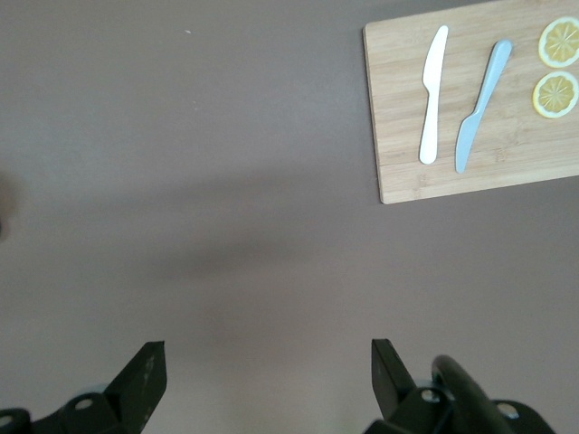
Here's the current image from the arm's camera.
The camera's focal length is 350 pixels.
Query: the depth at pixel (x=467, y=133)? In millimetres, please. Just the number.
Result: 477
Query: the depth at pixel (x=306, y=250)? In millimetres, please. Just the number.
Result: 527
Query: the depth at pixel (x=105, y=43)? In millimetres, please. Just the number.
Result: 462
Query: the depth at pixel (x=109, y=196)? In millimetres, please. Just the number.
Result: 511
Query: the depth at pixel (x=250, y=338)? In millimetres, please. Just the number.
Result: 563
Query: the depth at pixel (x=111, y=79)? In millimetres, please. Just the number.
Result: 473
